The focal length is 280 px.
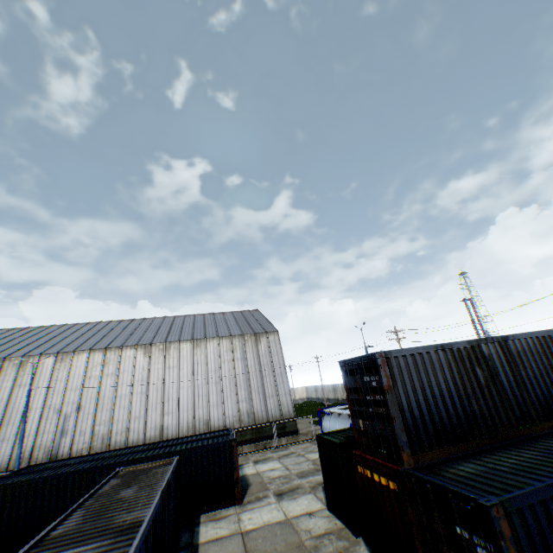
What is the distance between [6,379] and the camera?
2583cm

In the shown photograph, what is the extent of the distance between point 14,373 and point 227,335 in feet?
66.4

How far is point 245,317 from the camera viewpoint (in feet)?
134

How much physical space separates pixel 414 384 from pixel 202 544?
10.6 metres

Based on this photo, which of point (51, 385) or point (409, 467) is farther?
point (51, 385)

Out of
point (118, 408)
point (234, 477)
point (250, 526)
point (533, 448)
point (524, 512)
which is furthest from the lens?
point (118, 408)

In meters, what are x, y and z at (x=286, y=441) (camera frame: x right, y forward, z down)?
(0.96, 26.84, 16.06)

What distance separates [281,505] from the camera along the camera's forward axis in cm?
1342

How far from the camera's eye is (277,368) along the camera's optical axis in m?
31.2

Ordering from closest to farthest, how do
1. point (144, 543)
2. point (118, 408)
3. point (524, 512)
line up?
point (524, 512), point (144, 543), point (118, 408)

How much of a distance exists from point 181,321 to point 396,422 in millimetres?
35769

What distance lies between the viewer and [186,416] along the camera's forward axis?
26.8m

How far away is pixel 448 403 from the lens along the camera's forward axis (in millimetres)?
8273

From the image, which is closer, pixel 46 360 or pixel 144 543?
pixel 144 543

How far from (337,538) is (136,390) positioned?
23.7 metres

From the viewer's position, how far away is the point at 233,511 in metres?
13.5

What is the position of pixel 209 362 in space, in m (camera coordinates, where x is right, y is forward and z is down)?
(-7.32, 30.22, 9.40)

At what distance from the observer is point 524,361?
949cm

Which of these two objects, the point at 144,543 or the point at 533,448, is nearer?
the point at 144,543

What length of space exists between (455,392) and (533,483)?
2882 millimetres

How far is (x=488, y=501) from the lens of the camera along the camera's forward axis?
5035 mm

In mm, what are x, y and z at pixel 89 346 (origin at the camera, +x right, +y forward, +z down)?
(-20159, 29797, 7496)

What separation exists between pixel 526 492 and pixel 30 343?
41.1 m
